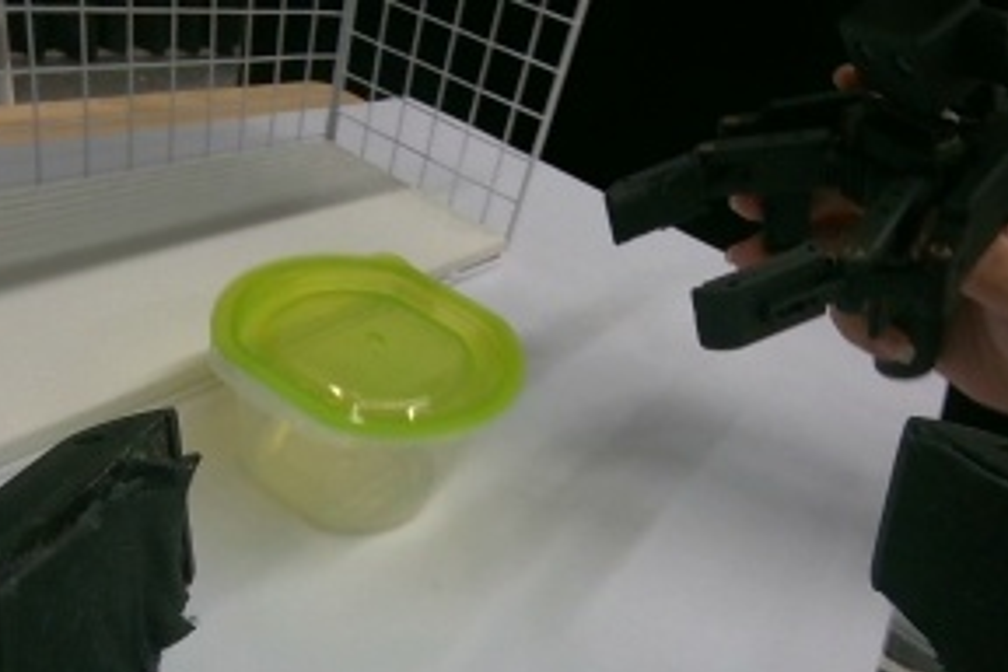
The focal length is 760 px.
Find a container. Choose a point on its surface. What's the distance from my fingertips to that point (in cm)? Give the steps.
Where the fingertips would meet: pixel (526, 470), depth ~ 11.4 cm
Container: pixel (365, 362), depth ~ 25.1 cm
Ahead = object depth - fingertip depth = 25.1 - 11.4 = 13.7 cm
Right of the fingertips ~ -4.1 cm
Down from the fingertips ~ -2.7 cm
Straight-line distance = sqrt(ahead**2 + right**2 + down**2) = sqrt(13.7**2 + (-4.1)**2 + (-2.7)**2) = 14.6 cm
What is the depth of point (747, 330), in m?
0.231
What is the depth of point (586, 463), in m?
0.339
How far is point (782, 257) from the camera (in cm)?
23.7
